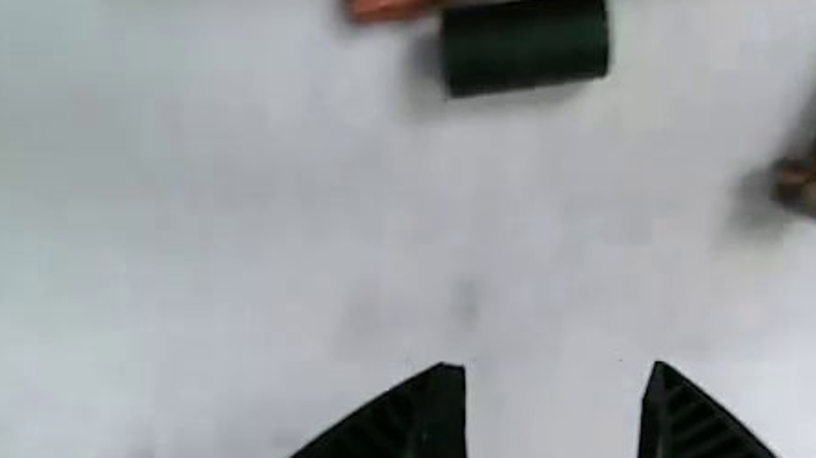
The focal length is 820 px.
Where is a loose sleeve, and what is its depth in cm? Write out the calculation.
Position in the image: (524, 41)
Edges: (438, 55), (609, 34)
Size in the image = sqrt((609 - 438)**2 + (55 - 34)**2) = 172 px
Real size ~ 3.6 cm
Distance from the camera = focal length * real size / size in the image = 820 * 3.6 / 172 = 17.2 cm
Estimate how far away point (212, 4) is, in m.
0.18
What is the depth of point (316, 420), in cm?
19.9
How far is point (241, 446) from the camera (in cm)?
19.9
